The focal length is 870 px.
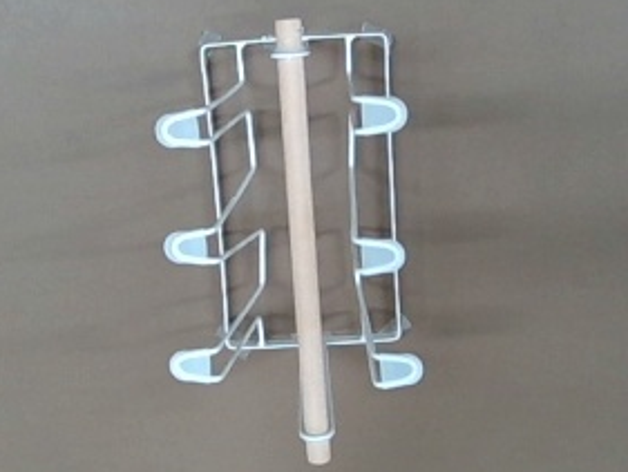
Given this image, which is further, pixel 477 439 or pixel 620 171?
pixel 477 439

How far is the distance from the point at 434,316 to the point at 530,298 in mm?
74

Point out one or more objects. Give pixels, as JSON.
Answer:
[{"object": "white wire cup holder", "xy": [298, 231]}]

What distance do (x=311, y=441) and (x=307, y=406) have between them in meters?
0.022

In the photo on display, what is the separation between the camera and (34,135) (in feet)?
2.073

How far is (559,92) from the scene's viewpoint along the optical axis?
62.7 centimetres

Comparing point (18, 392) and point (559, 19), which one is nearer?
point (559, 19)

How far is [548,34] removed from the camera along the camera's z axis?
0.617m

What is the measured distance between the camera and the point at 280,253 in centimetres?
65.4

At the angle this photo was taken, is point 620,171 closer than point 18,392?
Yes

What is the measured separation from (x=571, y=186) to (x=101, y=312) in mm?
366

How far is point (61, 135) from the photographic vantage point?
0.632 metres

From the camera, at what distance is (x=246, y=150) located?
0.634 meters

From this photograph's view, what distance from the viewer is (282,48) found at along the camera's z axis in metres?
0.443

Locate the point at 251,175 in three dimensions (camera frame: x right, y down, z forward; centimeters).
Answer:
(-4.6, -4.4, 63.7)

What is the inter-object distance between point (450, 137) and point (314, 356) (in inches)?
8.89

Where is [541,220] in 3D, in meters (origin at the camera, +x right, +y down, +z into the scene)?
(0.168, -0.012, 0.649)

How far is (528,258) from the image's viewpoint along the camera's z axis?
0.656 metres
